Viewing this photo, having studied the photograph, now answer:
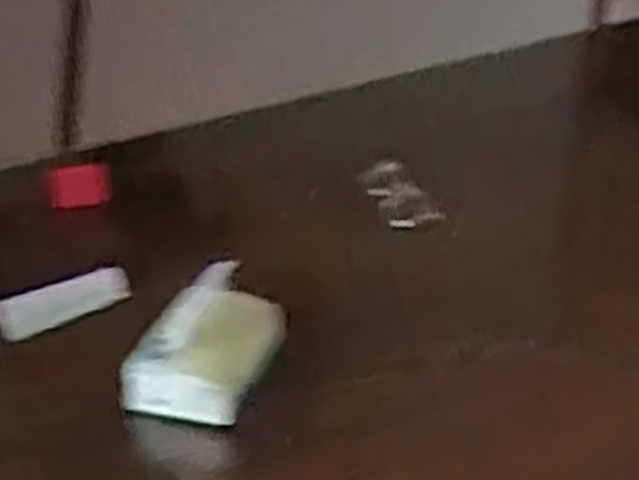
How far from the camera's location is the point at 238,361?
3.056ft

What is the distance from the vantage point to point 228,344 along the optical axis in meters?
0.929

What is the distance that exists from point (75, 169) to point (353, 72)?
44.2 centimetres

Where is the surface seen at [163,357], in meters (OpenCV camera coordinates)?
(-0.140, 0.105, 0.905)

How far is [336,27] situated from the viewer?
1.387 metres

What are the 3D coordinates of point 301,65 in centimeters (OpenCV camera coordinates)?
(-2.6, -25.0, 143.1)

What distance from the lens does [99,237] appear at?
4.994 feet

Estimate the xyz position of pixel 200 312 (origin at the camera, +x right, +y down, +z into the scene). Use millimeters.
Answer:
(-109, 66, 920)

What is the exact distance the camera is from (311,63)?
140.7cm

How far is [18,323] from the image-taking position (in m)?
1.031

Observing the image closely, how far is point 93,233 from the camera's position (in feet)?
4.920

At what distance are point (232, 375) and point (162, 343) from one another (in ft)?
0.236

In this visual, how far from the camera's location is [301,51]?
4.536 feet

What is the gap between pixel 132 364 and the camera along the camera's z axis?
90.6 centimetres

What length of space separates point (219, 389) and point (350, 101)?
2.407 feet

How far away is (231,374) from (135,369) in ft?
0.287
